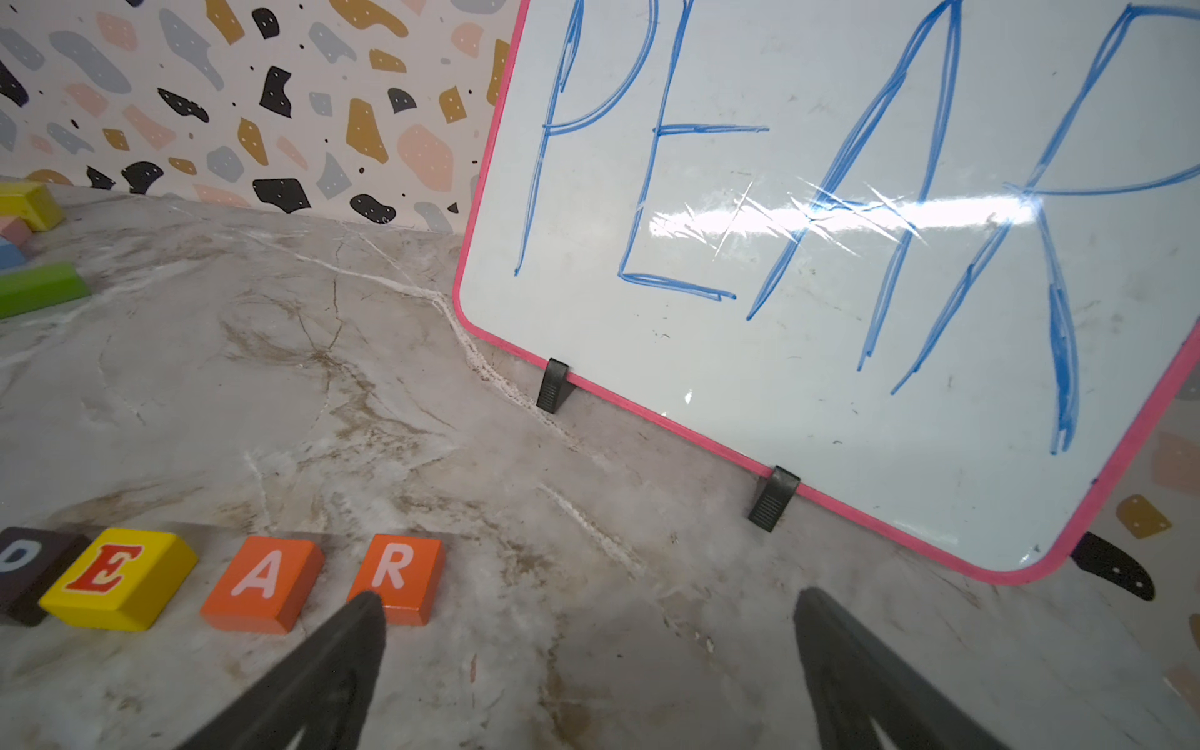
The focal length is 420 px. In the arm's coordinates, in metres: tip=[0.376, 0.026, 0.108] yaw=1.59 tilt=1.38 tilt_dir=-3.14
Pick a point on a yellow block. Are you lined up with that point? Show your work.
Yellow block: pixel (114, 589)
Where the gripper would land if it went straight down: (570, 743)
Error right in the picture: about -0.173 m
Error up in the picture: about 0.032 m
Picture right, in the arm's axes = (cos(yaw), sin(yaw)) = (cos(1.59), sin(1.59)) = (-0.019, 1.000)
Picture up, in the arm's axes = (-sin(yaw), cos(yaw)) = (-1.000, -0.019)
Move = error right * picture right + error up * picture up = -0.173 * (-0.019, 1.000) + 0.032 * (-1.000, -0.019) = (-0.029, -0.174) m
New position = tip + move = (0.376, 0.026) + (-0.029, -0.174) = (0.347, -0.148) m
Length of the move = sqrt((-0.029)^2 + (-0.174)^2) = 0.176 m
Lined up (within 0.02 m)? 0.176 >= 0.02, so no
